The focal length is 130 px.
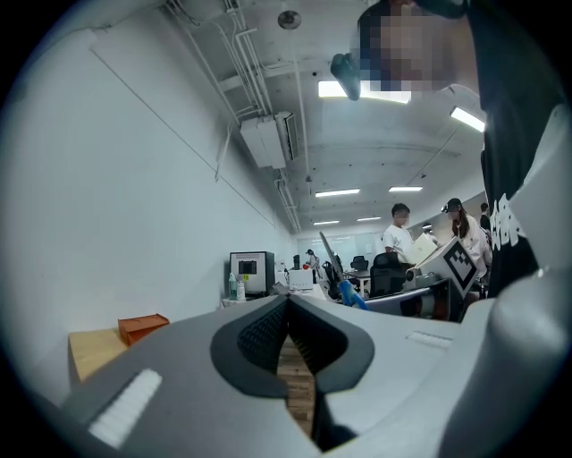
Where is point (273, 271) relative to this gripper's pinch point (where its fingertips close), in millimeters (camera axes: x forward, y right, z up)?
(1517, -150, -492)

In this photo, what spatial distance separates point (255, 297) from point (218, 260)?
21.93 inches

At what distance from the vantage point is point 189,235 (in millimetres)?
1006

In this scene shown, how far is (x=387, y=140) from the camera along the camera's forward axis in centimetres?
238.8

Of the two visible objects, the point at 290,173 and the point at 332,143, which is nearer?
the point at 332,143

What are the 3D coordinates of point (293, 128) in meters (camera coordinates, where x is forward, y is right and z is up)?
(1.802, 0.127, 1.529)

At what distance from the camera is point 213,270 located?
125.4 cm

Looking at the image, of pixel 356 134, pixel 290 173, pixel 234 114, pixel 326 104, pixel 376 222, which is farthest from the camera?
pixel 376 222

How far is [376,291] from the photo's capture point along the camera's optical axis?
4.371 ft

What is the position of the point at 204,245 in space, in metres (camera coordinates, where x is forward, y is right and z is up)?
(1.180, -0.780, -0.172)

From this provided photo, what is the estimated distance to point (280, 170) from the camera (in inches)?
105.26

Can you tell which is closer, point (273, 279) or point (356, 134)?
point (273, 279)

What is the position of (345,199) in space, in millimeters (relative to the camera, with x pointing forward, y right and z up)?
(5344, 2528, 1207)

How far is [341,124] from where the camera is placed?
2.190 metres

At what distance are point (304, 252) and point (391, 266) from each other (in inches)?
163.38

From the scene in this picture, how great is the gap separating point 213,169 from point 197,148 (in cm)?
31.5

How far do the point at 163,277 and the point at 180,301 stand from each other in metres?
0.240

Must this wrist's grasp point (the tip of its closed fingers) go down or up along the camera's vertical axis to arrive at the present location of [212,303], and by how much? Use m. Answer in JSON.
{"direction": "down", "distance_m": 0.699}

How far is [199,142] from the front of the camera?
114.7 centimetres

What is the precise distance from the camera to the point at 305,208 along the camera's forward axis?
19.117 ft

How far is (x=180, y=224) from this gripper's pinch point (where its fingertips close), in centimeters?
118.3

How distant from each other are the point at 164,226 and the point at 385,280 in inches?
86.67

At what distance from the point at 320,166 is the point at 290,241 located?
10.456 ft

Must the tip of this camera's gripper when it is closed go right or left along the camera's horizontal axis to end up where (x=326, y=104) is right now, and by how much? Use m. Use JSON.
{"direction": "right", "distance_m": 0.702}

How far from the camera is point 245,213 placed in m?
2.186

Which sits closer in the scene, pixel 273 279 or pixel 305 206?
pixel 273 279

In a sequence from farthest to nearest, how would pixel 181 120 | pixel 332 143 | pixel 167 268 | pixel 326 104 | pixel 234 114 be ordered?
1. pixel 332 143
2. pixel 326 104
3. pixel 234 114
4. pixel 181 120
5. pixel 167 268
